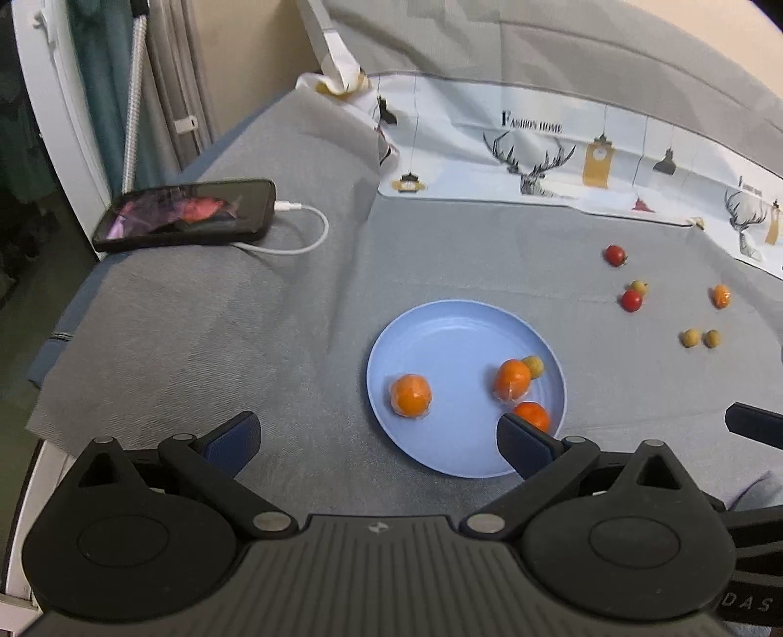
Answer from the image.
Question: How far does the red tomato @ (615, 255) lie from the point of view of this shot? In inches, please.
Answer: 18.2 in

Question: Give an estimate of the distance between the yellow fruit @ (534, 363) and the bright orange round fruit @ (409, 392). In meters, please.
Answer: 0.134 m

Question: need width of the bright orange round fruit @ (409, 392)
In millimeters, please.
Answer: 36 mm

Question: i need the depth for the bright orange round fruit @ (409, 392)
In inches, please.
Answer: 12.1 in

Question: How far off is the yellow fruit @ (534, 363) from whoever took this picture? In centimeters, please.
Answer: 34.0 cm

